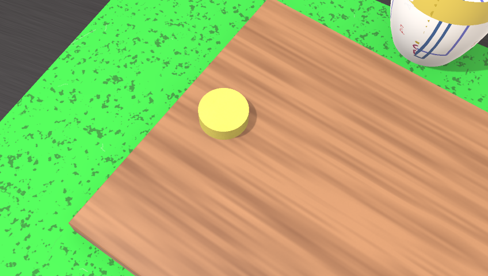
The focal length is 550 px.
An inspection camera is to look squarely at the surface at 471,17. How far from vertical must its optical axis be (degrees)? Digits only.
88

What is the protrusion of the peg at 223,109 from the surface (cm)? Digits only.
1.0

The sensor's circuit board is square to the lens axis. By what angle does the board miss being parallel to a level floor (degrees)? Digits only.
28

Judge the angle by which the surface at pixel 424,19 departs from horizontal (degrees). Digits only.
86

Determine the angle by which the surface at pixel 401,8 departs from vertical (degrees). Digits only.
5

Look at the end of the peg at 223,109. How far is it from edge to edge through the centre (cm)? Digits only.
2.9

